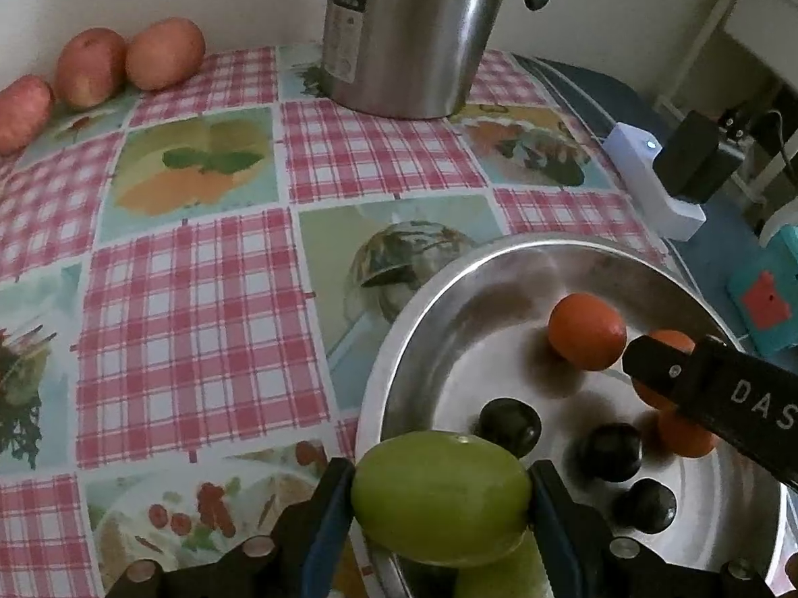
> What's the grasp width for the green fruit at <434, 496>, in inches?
Approx. 1.8 inches.
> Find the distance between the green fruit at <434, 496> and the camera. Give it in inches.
Approx. 3.9 inches.
